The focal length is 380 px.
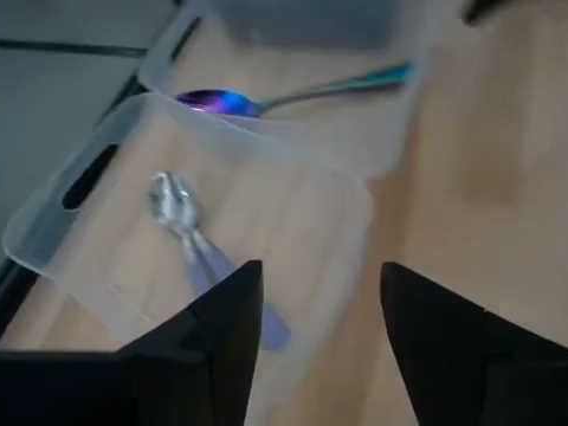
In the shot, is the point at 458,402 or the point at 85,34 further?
the point at 85,34

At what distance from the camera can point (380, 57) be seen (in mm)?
337

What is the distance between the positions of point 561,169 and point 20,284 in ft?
1.332

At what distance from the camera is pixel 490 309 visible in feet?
0.724

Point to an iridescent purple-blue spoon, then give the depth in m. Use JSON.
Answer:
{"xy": [227, 103], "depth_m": 0.322}

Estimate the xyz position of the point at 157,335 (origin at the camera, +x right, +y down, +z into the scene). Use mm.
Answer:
(-21, 21, 65)

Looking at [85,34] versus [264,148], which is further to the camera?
[85,34]

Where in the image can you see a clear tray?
(90, 178)

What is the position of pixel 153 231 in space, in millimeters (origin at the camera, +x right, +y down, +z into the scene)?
(-104, 15, 307)

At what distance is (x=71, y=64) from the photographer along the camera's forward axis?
196.7 cm

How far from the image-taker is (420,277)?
9.2 centimetres

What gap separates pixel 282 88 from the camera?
34.8 centimetres

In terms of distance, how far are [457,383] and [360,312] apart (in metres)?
0.175

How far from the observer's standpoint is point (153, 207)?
1.039 feet

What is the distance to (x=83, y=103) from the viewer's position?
1.782 meters

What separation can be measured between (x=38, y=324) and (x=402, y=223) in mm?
279

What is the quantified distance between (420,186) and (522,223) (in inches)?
2.67

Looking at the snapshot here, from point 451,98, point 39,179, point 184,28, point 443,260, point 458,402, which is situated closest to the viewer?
point 458,402

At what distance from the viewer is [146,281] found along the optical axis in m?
0.286
